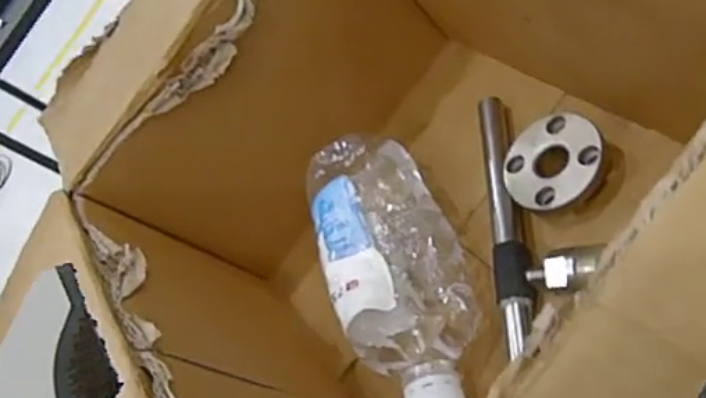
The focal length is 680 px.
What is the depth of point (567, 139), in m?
0.35
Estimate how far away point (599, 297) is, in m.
0.17
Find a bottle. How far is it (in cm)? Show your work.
Position in the image: (392, 259)
Edges: (333, 302), (466, 263)
Size in the image = sqrt((466 - 333)**2 + (302 - 263)**2) = 139 px
True size ~ 7.7 cm
Distance from the camera = focal length * true size / size in the image = 680 * 7.7 / 139 = 37.7 cm
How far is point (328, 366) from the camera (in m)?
0.42
